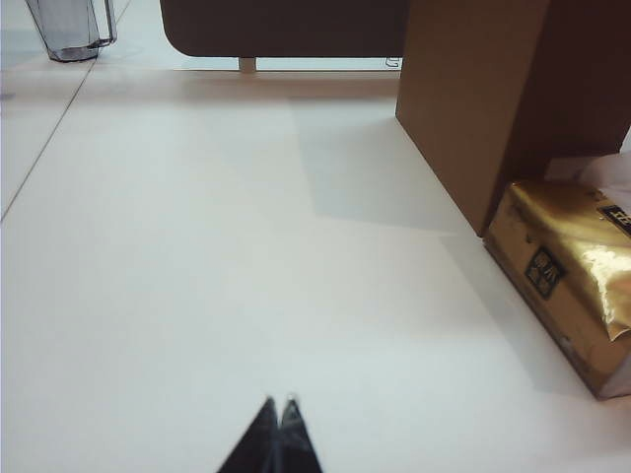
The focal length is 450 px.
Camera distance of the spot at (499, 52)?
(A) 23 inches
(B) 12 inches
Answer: (B)
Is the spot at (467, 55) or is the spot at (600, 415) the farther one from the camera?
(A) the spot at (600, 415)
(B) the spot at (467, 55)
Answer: (B)
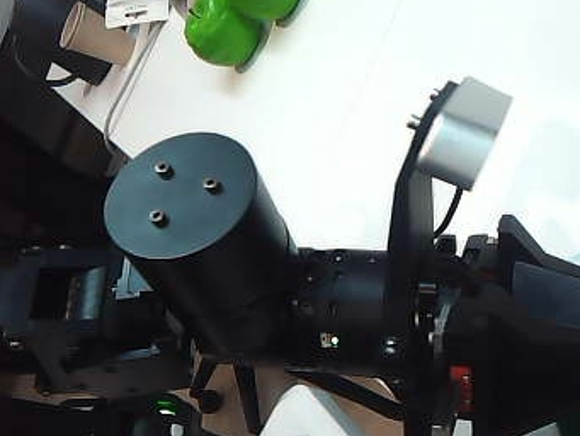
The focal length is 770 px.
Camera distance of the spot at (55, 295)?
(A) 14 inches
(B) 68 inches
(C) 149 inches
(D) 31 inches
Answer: (A)
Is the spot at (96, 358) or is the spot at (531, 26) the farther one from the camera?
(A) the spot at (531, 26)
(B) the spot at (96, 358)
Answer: (A)
